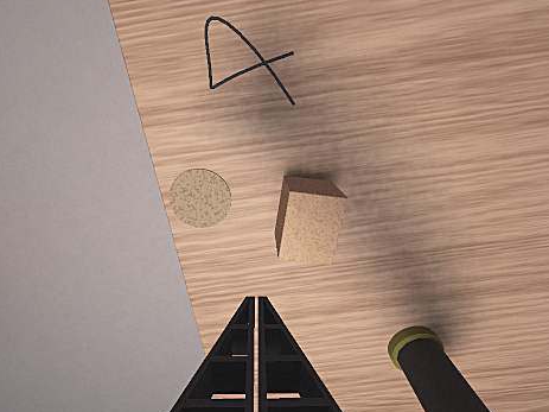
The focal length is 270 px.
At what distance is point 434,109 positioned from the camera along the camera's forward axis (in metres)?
0.367

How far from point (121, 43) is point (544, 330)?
0.803 m

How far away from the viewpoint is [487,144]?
387 mm

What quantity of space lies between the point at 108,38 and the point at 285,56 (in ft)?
3.367

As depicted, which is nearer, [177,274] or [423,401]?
[423,401]

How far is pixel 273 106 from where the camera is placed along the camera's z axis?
13.87 inches

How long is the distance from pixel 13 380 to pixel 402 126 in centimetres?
234.3

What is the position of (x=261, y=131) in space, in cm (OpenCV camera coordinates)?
(-1.8, -9.9, 36.2)

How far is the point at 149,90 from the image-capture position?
33.6 centimetres

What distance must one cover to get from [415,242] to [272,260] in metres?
0.223

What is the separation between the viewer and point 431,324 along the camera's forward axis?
491mm

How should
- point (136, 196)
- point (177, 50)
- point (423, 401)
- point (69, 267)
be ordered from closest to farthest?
point (177, 50) < point (423, 401) < point (136, 196) < point (69, 267)

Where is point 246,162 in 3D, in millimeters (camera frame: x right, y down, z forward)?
(-40, -60, 375)

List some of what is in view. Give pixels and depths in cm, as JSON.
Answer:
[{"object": "coaster", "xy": [199, 197], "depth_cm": 38.3}, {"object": "box", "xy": [308, 220], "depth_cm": 32.5}]

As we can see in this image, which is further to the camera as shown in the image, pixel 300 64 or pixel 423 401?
pixel 423 401

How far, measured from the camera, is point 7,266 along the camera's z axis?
129.0cm

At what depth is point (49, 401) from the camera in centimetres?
160.9

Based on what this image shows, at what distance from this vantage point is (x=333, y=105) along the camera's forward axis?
14.04 inches
